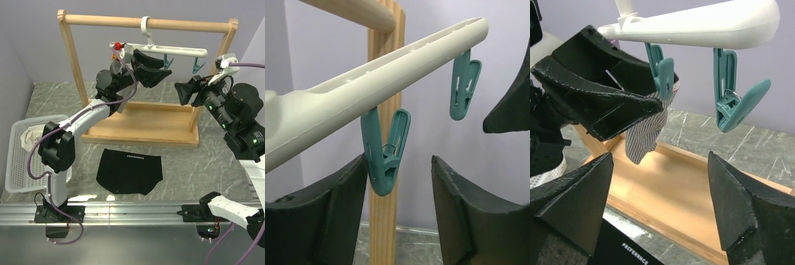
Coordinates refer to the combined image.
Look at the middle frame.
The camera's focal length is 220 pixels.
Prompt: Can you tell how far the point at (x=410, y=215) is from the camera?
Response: 73.3 cm.

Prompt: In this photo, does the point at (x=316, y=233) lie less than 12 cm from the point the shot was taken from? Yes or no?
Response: Yes.

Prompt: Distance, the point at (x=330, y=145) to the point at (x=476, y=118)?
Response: 45.4 cm.

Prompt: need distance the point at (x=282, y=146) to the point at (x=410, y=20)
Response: 55.8 cm.

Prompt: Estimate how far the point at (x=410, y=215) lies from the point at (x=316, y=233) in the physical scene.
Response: 71.5 cm.

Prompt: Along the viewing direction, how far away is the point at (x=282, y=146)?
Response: 7.8 cm.

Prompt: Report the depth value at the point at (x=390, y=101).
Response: 30.7 cm.

